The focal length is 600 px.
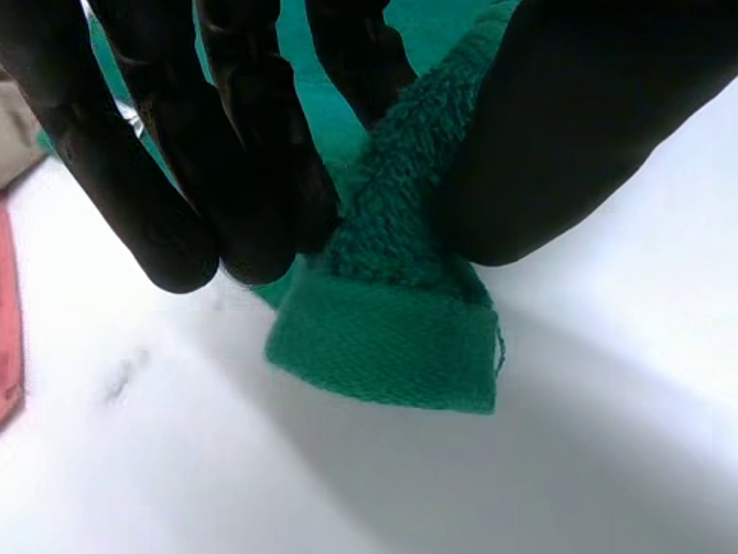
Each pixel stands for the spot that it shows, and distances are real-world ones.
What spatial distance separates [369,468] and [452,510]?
30 mm

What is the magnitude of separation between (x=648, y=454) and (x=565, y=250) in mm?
70

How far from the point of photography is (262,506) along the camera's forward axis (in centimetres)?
20.1

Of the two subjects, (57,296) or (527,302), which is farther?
(57,296)

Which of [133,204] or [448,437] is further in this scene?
[448,437]

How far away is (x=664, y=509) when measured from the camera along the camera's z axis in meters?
0.168

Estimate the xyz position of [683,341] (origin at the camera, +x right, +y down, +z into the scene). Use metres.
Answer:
(0.095, 0.020, 0.187)

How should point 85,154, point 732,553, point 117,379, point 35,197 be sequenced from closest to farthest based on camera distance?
point 85,154
point 732,553
point 117,379
point 35,197

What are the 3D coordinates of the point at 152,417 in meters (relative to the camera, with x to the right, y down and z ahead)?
(-0.086, 0.056, 0.231)

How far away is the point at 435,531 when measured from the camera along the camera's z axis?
181 mm

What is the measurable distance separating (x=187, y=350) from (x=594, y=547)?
163mm

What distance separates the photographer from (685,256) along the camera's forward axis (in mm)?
198

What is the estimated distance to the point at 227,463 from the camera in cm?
21.2

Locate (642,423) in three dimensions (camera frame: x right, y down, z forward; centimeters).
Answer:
(8.0, 4.3, 17.9)

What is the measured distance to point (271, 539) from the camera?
19.5 centimetres

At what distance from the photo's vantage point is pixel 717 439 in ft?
0.568

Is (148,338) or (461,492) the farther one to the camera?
(148,338)

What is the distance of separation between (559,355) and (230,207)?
0.122 m

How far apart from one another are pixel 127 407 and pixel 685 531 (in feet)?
0.652

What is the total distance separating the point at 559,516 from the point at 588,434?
2.6 centimetres

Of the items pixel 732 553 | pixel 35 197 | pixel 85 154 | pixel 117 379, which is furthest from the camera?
pixel 35 197

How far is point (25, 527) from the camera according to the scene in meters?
0.223

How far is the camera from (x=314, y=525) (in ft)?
0.632
